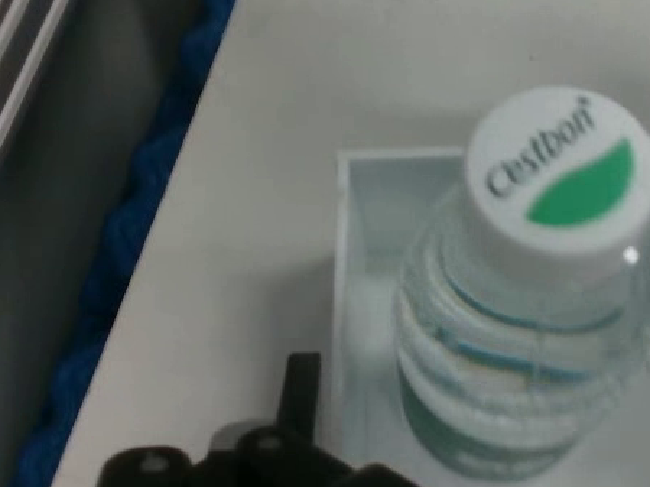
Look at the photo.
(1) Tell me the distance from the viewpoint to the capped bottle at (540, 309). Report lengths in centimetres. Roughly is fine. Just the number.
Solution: 16
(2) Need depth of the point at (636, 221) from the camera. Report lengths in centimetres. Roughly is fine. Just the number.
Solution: 14
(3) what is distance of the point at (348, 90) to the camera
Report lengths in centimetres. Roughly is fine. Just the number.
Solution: 39
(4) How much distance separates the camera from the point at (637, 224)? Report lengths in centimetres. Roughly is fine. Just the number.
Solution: 14
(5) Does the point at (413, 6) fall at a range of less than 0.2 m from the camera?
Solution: No
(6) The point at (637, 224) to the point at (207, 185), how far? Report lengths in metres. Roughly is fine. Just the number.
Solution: 0.26
